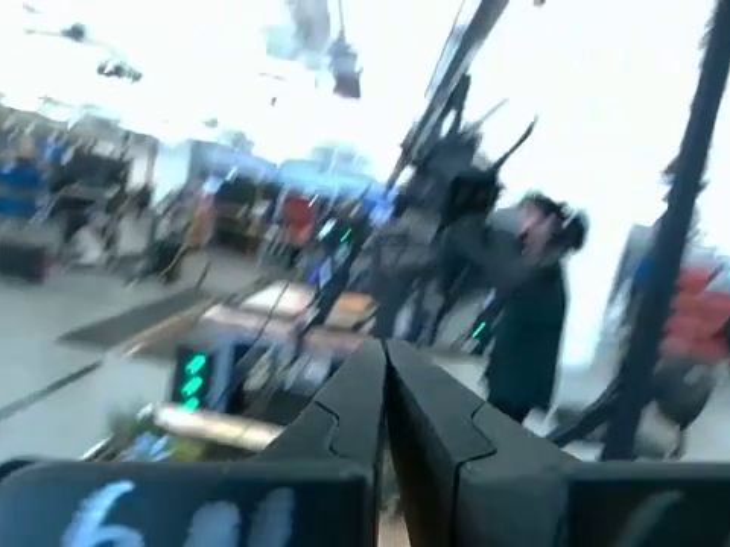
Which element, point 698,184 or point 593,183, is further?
point 593,183

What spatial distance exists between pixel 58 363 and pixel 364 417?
141.26 inches

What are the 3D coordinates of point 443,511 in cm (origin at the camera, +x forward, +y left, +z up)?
(6.7, -1.1, -3.2)

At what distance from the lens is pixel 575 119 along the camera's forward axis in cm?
379.7

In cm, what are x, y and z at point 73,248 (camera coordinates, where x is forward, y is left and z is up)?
(503.1, 307.9, 26.5)

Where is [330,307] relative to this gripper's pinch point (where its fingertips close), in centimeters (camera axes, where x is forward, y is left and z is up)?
(185.0, 14.5, -11.6)

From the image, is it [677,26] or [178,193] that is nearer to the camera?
[677,26]

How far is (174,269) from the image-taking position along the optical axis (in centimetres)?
517.0

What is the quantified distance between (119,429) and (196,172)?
472.5 cm

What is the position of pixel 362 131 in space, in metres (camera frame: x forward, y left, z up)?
(4.638, 0.030, 1.334)

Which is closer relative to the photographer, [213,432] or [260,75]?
[213,432]

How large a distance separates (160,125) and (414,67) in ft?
8.263

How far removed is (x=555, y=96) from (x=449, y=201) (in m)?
3.810

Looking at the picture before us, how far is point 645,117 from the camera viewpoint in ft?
12.315

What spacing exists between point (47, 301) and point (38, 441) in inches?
96.91

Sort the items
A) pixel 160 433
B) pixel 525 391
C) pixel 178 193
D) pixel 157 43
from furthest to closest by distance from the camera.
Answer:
pixel 178 193
pixel 157 43
pixel 525 391
pixel 160 433

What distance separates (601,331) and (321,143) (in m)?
2.969

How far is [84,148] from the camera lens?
4.766 m

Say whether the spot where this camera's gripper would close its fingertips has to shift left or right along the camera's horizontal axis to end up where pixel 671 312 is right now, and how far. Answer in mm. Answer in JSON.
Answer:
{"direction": "right", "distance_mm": 421}

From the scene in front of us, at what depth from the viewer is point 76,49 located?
4536 millimetres

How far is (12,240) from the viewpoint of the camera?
15.001 feet

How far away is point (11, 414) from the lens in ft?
7.696

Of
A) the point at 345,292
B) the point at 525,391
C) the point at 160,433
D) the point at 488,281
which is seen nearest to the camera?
the point at 488,281

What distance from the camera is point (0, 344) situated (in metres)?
3.118

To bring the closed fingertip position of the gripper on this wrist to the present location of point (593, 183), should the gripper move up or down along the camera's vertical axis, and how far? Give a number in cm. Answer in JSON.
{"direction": "up", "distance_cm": 71.8}

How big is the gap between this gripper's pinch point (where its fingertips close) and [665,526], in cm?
7.4

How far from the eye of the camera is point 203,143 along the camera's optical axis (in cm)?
482.6
